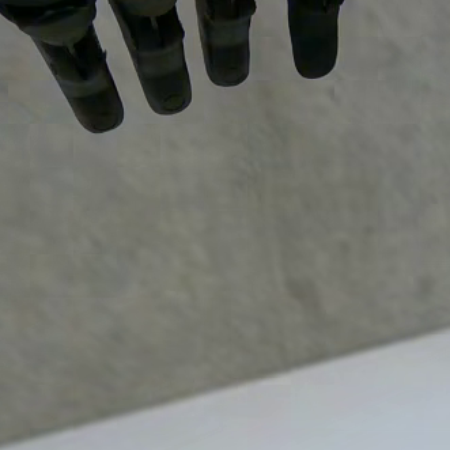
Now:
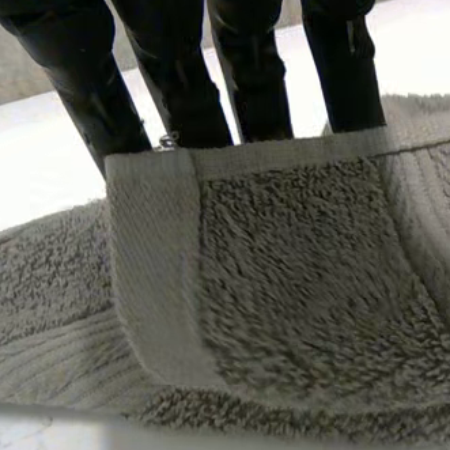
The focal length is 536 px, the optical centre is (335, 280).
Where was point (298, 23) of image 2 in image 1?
[292, 370]
